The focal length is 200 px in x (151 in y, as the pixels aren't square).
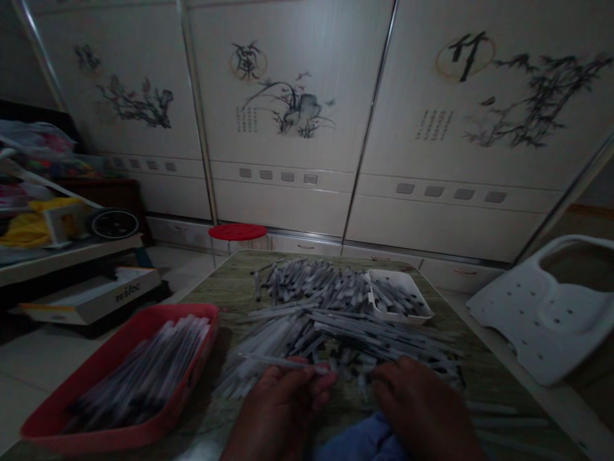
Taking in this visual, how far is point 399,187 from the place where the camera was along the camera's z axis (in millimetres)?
1122

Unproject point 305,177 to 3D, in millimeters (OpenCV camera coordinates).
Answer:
(-3, -429, 1277)

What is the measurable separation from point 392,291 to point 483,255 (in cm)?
106.5

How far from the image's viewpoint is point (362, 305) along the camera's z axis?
47.4cm

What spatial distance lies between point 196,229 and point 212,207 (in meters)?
0.291

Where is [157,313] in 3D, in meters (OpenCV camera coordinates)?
(-0.273, 0.203, 0.390)

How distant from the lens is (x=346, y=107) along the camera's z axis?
3.408ft

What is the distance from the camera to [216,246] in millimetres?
1622

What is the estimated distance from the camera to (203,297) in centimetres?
52.3

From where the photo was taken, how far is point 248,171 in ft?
4.547

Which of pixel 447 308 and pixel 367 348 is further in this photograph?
pixel 447 308

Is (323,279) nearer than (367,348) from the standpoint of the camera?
No

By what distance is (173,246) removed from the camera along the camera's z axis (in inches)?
76.50

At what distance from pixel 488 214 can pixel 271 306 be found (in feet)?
4.159

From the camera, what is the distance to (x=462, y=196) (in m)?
1.041

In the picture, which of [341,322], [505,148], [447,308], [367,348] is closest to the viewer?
[367,348]

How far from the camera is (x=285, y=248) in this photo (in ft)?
4.979

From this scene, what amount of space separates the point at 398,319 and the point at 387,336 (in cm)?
4.7

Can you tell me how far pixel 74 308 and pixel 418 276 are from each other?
131.9 cm

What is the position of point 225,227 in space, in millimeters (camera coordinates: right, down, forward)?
(-517, -24, 1348)

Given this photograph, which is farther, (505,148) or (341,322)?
(505,148)

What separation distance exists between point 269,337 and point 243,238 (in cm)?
95.7

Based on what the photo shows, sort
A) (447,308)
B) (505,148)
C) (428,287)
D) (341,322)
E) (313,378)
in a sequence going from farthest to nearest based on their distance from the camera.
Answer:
(505,148) > (428,287) > (447,308) > (341,322) > (313,378)
